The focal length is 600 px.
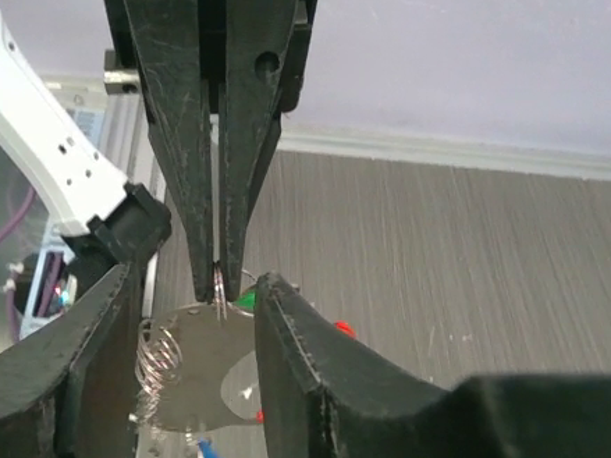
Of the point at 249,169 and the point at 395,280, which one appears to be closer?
the point at 249,169

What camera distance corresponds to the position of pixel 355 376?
0.272 ft

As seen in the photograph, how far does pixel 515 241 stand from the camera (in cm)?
76.5

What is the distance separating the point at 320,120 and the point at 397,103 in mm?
104

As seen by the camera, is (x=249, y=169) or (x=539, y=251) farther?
(x=539, y=251)

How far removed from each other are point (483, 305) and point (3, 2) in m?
0.653

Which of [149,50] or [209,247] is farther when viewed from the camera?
[209,247]

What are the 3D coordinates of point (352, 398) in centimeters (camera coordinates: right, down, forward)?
(0.5, 1.9, 7.2)

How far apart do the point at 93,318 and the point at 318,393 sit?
0.156 feet

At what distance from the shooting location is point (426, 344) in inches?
25.93

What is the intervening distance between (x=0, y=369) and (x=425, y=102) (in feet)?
2.646

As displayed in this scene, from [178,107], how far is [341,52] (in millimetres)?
607

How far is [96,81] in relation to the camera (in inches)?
30.16

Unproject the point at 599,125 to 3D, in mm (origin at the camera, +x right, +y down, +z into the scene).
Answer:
(397, -143, 893)

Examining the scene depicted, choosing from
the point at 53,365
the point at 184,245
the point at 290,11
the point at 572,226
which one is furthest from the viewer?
the point at 572,226

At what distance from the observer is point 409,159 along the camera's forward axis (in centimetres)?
80.9

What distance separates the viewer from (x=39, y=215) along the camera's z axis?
2.098ft

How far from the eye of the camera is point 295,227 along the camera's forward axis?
0.707m

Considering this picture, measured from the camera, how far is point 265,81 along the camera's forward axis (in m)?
0.183

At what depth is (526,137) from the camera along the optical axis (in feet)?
2.962

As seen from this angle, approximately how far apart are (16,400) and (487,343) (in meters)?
0.657

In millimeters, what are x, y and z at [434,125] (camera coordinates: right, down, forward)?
(176, -144, 875)

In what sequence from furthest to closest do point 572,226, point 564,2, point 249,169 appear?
point 572,226 → point 564,2 → point 249,169
